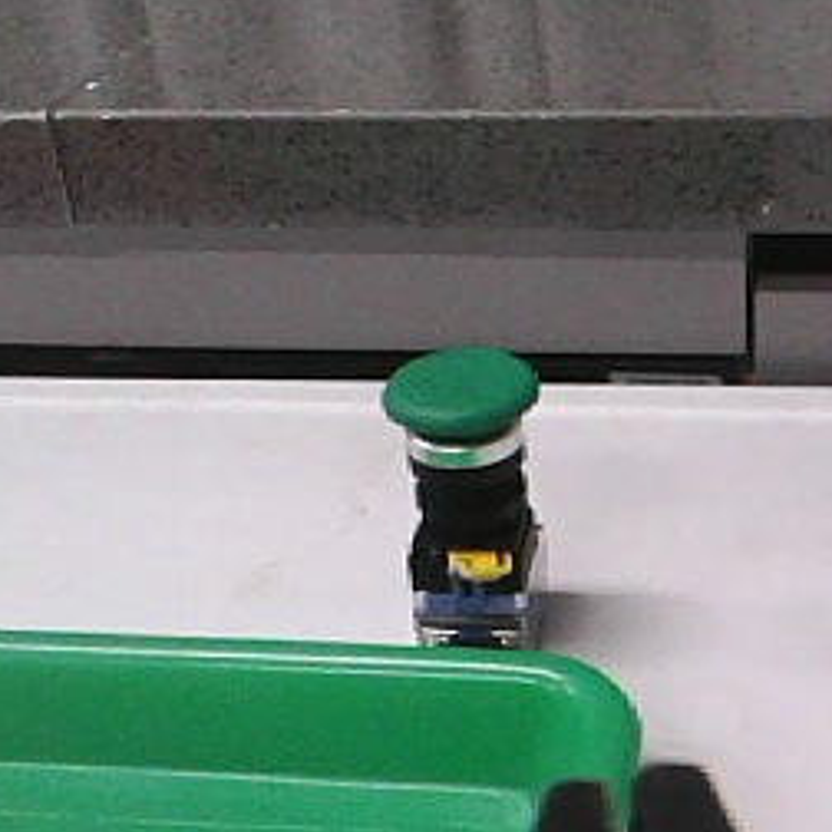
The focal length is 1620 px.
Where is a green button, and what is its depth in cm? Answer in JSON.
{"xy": [457, 394], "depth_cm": 39.0}
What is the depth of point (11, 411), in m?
0.563
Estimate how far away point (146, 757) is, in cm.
39.2
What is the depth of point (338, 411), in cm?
55.2
